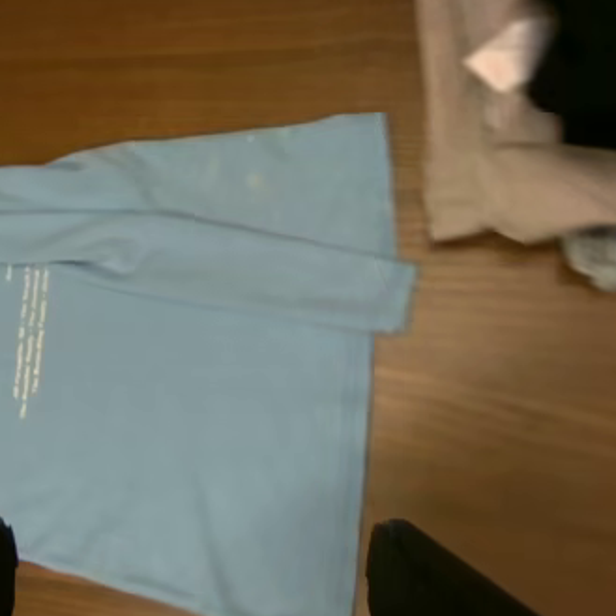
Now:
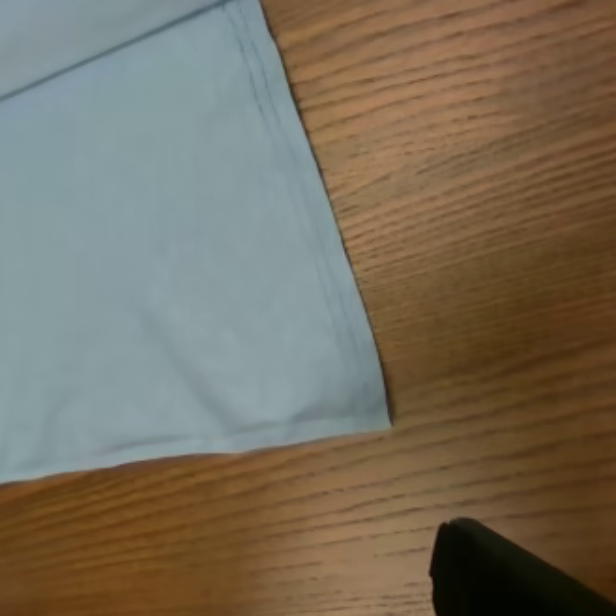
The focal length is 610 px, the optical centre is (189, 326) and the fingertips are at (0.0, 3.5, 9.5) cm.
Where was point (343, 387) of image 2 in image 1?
out of view
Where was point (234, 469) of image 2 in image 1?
out of view
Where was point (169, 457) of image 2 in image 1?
[171, 605]
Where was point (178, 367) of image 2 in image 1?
[207, 546]
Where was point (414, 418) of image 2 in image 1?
out of view
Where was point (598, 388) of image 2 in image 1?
out of view
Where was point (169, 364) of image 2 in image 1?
[201, 539]
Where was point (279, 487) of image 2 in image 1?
out of view
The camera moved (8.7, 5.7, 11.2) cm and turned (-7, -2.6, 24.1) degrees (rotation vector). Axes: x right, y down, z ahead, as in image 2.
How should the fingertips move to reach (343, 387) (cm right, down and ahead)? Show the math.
In image 1: out of view, so can't triangulate
Depth ≈ 28.6 cm
Right of the camera = (x - centre x) × depth / focal length = (343 - 189) × 28.6 / 610 = 7.2 cm
Down from the camera = (y - centre y) × depth / focal length = (387 - 326) × 28.6 / 610 = 2.9 cm
From the fingertips = (right, down, depth) - fingertips = (7.2, 2.9, 28.6) - (0.0, 3.5, 9.5) = (7.2, -0.6, 19.1) cm
Between the fingers? no
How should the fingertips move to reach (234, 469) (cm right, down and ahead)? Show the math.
In image 1: out of view, so can't triangulate
Depth ≈ 31.9 cm
Right of the camera = (x - centre x) × depth / focal length = (234 - 189) × 31.9 / 610 = 2.4 cm
Down from the camera = (y - centre y) × depth / focal length = (469 - 326) × 31.9 / 610 = 7.5 cm
From the fingertips = (right, down, depth) - fingertips = (2.4, 7.5, 31.9) - (0.0, 3.5, 9.5) = (2.4, 4.0, 22.4) cm
Between the fingers? no
